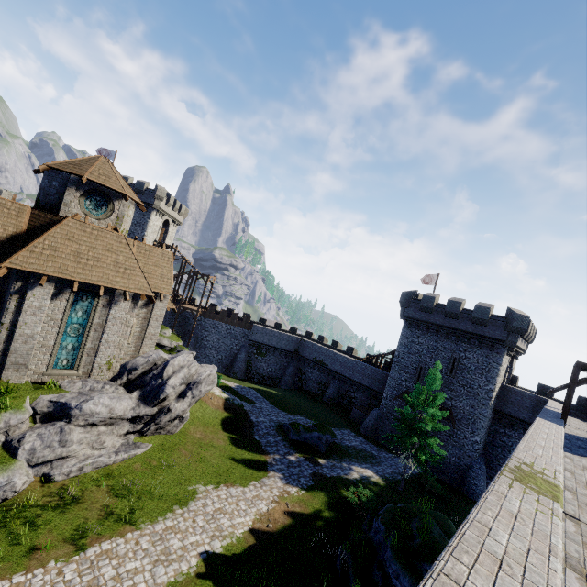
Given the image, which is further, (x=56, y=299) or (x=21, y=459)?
(x=56, y=299)

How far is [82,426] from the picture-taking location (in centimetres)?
1534

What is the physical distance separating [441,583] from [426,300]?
31.7 meters

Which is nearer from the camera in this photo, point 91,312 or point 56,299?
point 56,299

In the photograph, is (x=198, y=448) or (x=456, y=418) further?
(x=456, y=418)

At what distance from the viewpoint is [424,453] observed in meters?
22.0

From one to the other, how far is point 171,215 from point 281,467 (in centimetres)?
4255

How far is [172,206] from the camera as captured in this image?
4859 centimetres

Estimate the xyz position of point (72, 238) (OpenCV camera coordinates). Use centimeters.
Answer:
(-1240, -307, 1650)

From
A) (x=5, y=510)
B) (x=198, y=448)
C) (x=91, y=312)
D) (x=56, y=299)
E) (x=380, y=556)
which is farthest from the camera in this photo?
(x=198, y=448)

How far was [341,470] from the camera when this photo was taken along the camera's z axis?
2391 cm

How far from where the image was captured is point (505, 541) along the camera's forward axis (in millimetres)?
3723

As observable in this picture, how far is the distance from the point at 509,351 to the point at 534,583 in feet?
99.6

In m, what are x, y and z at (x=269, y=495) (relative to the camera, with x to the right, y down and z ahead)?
(-1.54, 12.79, 18.56)

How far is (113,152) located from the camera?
45.4 meters

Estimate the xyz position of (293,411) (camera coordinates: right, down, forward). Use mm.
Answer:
(-52, 13339, 33219)

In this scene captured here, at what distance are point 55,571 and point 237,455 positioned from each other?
11.9 metres

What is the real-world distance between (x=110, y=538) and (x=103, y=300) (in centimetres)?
1172

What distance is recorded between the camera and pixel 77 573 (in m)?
11.1

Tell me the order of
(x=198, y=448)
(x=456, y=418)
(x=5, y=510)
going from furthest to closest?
(x=456, y=418) > (x=198, y=448) > (x=5, y=510)

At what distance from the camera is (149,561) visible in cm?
1235

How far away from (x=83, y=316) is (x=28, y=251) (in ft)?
14.0

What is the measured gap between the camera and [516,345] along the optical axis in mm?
27688
